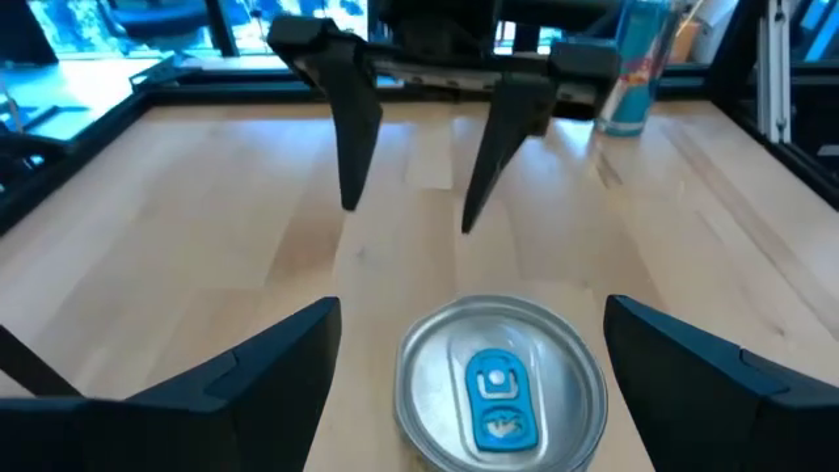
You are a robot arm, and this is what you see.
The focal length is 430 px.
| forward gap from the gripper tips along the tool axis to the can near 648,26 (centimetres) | 33.8 |
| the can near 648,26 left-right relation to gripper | right |
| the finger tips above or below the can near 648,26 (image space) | below |
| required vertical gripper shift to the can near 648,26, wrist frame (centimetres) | up by 10.9 |
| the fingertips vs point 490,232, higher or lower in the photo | lower |
